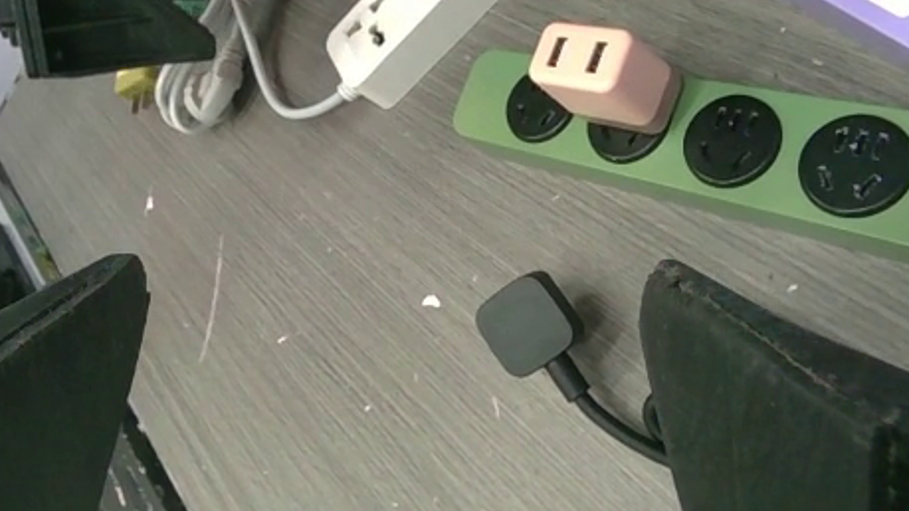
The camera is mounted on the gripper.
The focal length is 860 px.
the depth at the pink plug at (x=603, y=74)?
It's about 30.7 centimetres away.
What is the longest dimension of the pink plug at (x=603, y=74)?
Estimated 5.6 centimetres.
